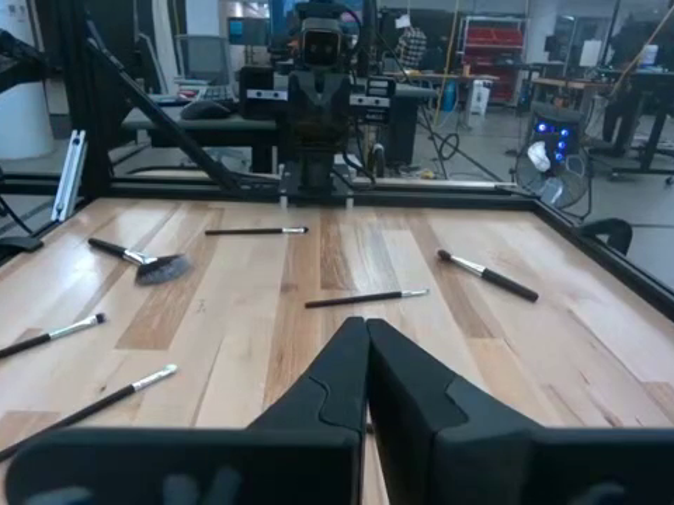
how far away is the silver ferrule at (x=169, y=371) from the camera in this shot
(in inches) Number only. 14.5
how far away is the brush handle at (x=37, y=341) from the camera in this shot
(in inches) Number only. 15.3
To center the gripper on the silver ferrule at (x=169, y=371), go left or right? left
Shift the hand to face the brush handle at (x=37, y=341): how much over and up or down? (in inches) 10.0 to the left, 5.9 down
